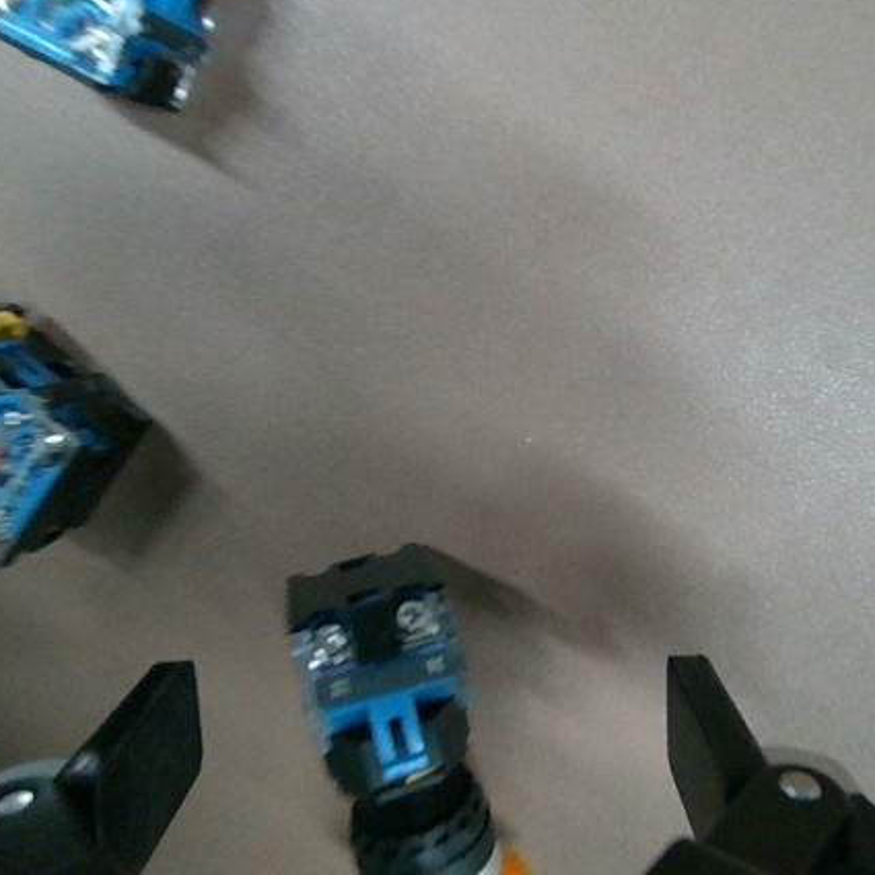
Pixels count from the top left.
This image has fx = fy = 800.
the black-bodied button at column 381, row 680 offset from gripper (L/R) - left: 0.8cm
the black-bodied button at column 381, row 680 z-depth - 14.4cm
